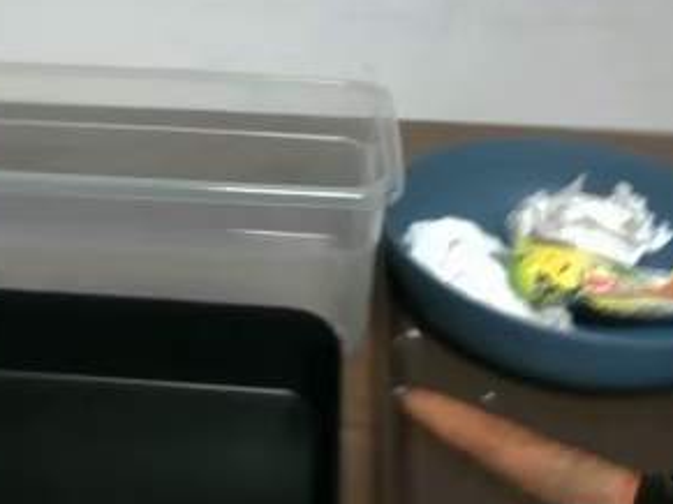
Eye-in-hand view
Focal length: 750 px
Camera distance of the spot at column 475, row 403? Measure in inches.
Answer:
13.4 in
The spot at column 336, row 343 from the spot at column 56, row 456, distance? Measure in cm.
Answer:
12.3 cm
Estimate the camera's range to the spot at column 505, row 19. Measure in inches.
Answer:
22.7 in
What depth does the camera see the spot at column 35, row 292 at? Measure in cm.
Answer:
32.3 cm
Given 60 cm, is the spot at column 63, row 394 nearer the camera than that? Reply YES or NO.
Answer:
YES
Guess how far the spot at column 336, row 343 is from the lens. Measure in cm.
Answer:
31.8 cm
